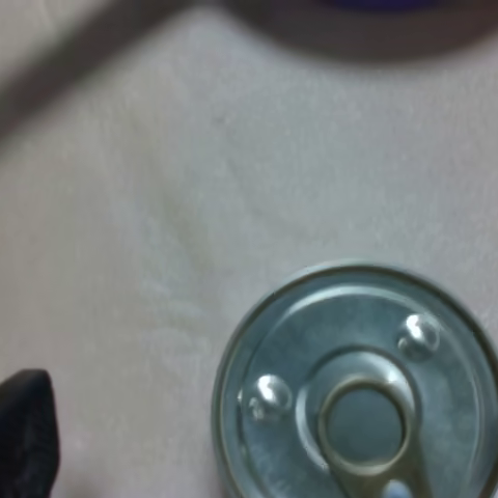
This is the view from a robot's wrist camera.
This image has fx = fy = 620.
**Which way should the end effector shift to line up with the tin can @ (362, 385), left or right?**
right

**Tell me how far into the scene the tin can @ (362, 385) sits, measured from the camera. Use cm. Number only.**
13.8

